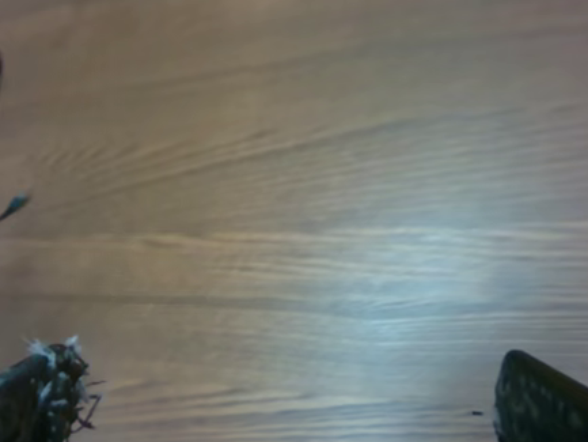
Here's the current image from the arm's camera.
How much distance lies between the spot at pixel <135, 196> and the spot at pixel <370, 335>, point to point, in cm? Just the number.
33
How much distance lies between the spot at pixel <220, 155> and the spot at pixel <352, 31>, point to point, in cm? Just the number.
21
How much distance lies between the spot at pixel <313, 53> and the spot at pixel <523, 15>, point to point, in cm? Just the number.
23
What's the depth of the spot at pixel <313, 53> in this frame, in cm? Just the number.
52
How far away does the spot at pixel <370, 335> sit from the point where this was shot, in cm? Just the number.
43
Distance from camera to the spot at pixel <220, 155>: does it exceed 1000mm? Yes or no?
No
